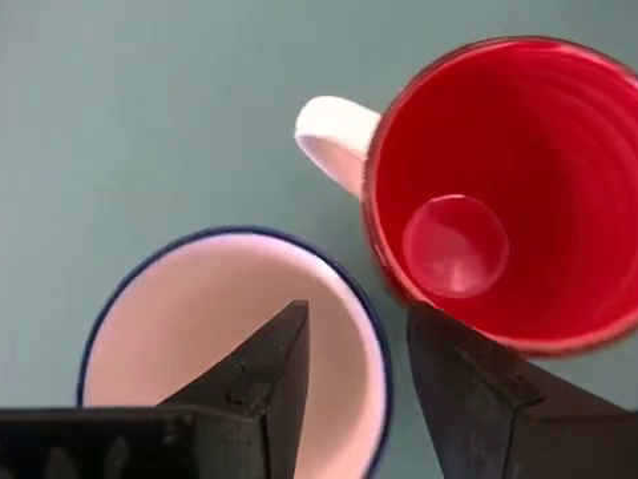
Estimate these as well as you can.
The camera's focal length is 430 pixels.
Is the spot at pixel <382, 128> nearer to the camera than the spot at pixel <112, 31>, or the other way round? Answer: the spot at pixel <382, 128>
Pick the farther one: the spot at pixel <235, 298> or the spot at pixel <344, 109>. Answer: the spot at pixel <344, 109>
For my depth test, please say which of the spot at pixel <515, 149> and the spot at pixel <104, 23> is the farther object. Answer: the spot at pixel <104, 23>
What's the distance from my viewpoint to the spot at pixel <517, 35>? Round it. Answer: 23 cm
Based on this photo, what's the distance between the spot at pixel <112, 31> and the spot at pixel <515, 149>? Round it. Answer: 24 cm
What distance separates the spot at pixel <344, 109> from the spot at pixel <104, 23>? Round it. Answer: 20 cm
